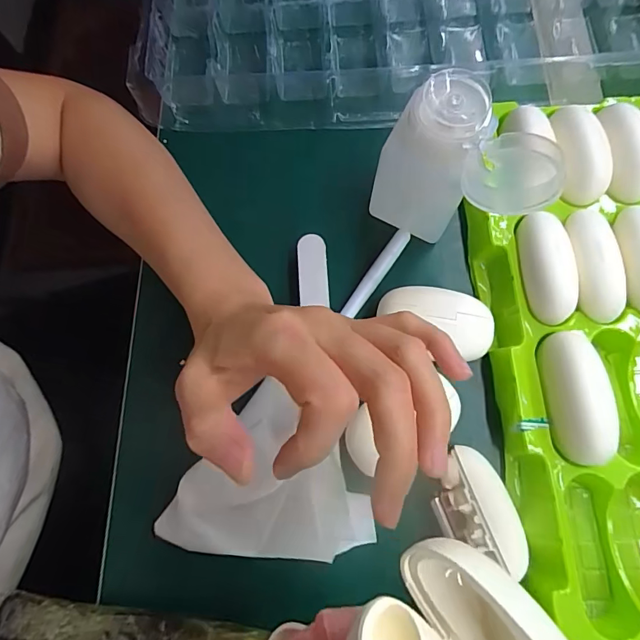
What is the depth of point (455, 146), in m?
0.222
